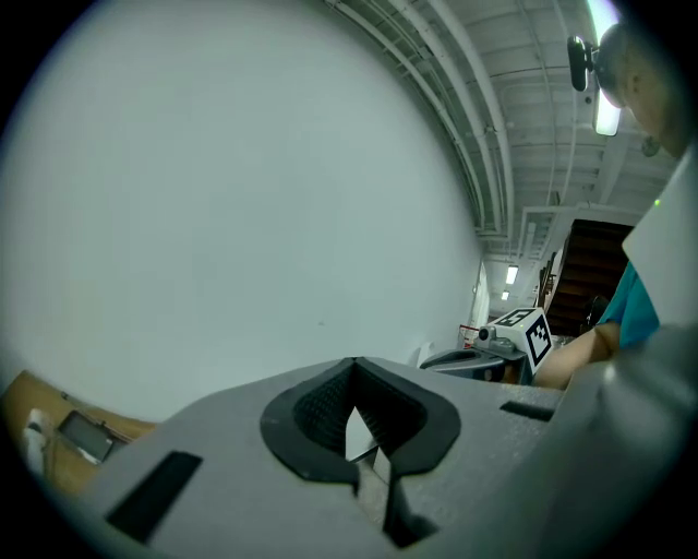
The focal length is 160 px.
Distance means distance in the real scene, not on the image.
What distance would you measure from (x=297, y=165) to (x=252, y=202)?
0.576ft

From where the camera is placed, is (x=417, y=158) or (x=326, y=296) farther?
(x=417, y=158)

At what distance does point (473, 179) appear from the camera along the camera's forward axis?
1.25 m

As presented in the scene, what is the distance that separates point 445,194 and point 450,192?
16.3 cm

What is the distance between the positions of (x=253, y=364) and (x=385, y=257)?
630 mm

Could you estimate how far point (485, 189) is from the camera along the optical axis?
1552 millimetres

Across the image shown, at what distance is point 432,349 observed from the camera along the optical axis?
39.83 inches

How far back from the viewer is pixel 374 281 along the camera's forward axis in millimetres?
683

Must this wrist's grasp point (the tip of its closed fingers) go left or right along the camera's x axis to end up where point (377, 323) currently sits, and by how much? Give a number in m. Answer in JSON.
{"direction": "right", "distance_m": 0.115}

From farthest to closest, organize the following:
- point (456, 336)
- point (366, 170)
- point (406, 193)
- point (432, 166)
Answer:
point (456, 336) → point (432, 166) → point (406, 193) → point (366, 170)

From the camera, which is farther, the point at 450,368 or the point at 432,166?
the point at 432,166

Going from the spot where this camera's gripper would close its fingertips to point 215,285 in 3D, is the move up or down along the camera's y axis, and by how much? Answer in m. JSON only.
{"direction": "up", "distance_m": 0.035}

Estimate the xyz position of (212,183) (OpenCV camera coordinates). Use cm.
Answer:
(-32.6, -22.1, 28.8)

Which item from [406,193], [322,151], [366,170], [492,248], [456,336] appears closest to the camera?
[322,151]

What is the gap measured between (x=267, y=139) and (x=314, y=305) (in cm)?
51.1

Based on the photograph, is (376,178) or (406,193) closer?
(376,178)

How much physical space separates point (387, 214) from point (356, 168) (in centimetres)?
24.0

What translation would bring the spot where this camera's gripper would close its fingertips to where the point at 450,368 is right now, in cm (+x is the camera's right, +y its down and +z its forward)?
(10.4, 4.8, 4.4)

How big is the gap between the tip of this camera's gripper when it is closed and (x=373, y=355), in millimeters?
714

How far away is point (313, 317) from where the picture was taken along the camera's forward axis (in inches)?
20.17

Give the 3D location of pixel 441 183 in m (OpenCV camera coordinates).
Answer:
(0.695, -0.722, 1.077)

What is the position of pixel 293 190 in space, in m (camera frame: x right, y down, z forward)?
(-0.162, -0.248, 0.423)

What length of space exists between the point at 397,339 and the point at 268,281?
2.417ft

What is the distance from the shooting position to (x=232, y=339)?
1.181 feet

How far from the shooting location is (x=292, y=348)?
18.63 inches

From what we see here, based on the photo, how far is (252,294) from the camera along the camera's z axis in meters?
0.39

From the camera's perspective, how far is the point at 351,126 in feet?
1.68
